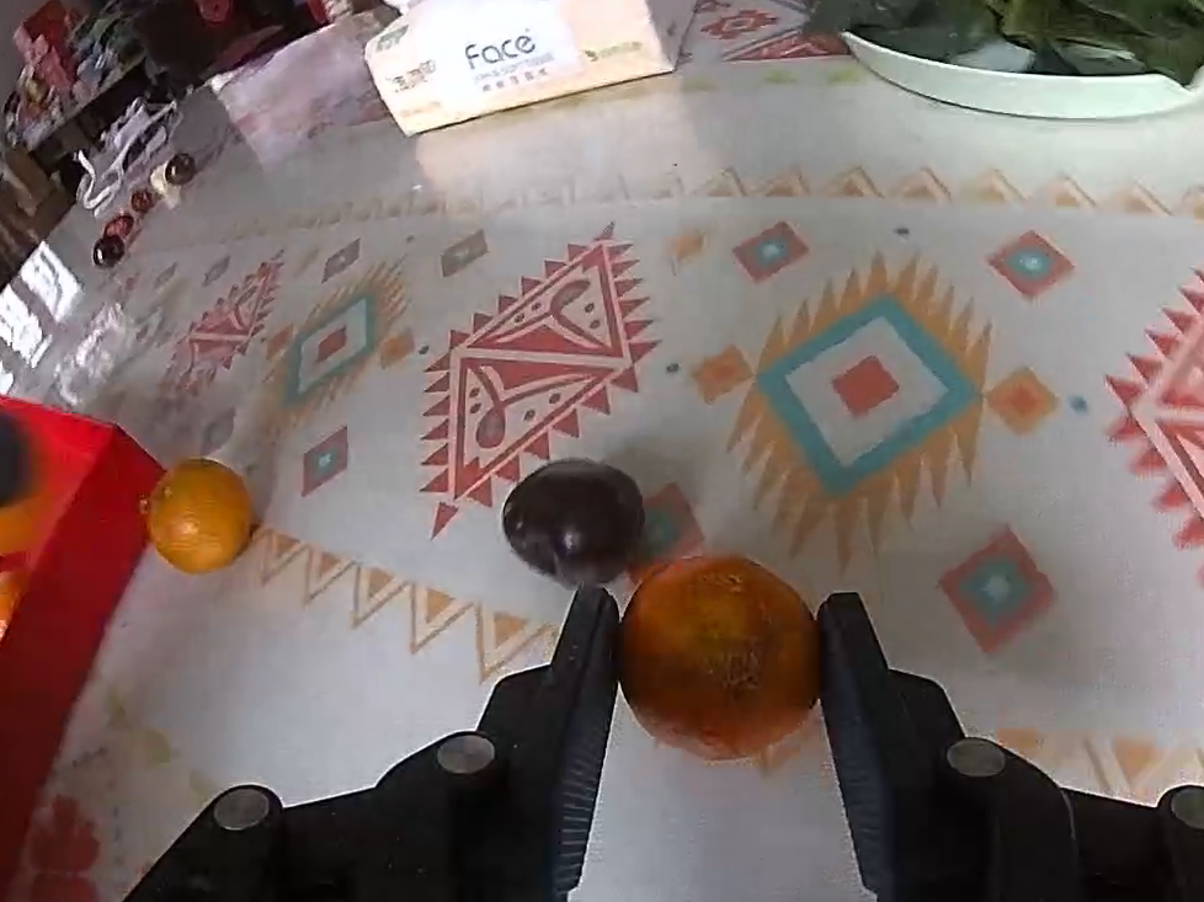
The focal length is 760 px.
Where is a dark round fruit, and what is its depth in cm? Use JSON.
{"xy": [574, 519], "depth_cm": 14.0}
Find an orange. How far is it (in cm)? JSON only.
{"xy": [718, 641], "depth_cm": 10.6}
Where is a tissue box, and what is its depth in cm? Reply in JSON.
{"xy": [587, 14], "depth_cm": 26.9}
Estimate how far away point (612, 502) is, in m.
0.142
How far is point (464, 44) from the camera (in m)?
0.285
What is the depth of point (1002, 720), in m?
0.114
